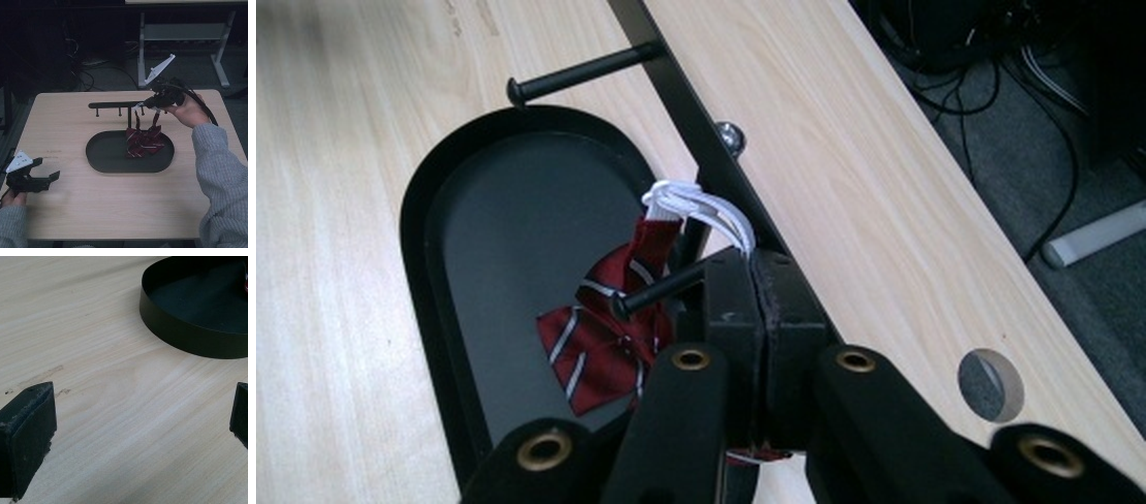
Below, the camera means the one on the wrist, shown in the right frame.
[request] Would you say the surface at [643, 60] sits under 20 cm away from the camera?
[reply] yes
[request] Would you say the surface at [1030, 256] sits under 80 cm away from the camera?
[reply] no
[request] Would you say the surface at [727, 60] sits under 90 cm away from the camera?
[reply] yes
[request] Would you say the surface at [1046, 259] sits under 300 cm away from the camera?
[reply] yes
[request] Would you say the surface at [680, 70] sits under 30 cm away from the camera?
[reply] yes
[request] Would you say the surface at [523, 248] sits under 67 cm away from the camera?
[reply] yes
